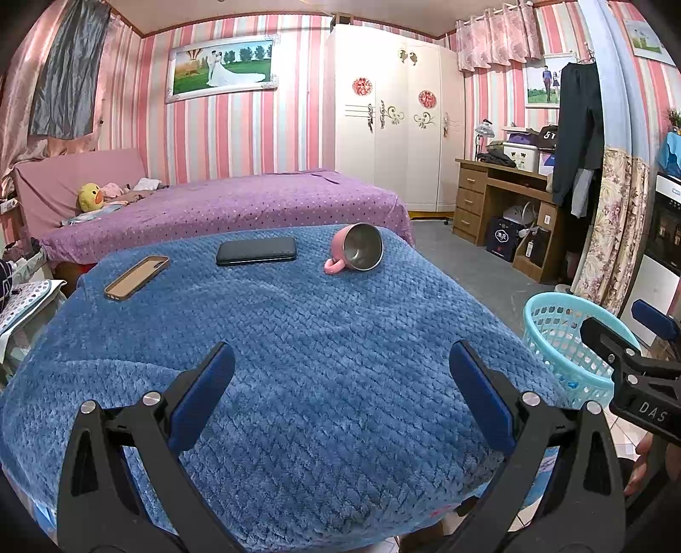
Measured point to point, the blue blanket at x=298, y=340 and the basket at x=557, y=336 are 48.1 centimeters apart.
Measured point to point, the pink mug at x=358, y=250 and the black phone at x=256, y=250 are 18.8 centimeters apart.
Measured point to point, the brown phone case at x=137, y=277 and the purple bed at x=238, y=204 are 77.0 centimeters apart.
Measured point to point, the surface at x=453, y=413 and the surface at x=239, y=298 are 30.6 centimeters apart.
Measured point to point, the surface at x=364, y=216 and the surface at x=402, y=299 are 86.8 centimeters apart.
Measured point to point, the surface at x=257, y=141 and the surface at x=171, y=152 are 105.4 centimeters apart.
